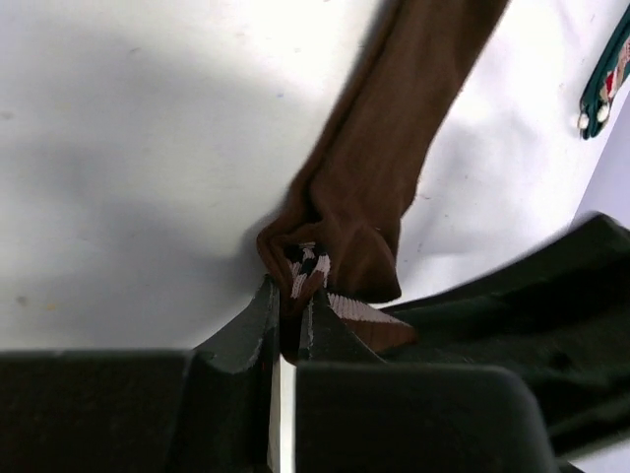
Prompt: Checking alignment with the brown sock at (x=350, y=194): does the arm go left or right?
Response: right

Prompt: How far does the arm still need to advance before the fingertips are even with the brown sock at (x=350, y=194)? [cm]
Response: 5.1

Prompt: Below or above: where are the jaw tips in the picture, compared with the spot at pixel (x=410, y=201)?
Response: below

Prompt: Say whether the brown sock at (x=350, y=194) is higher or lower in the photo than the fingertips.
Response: higher

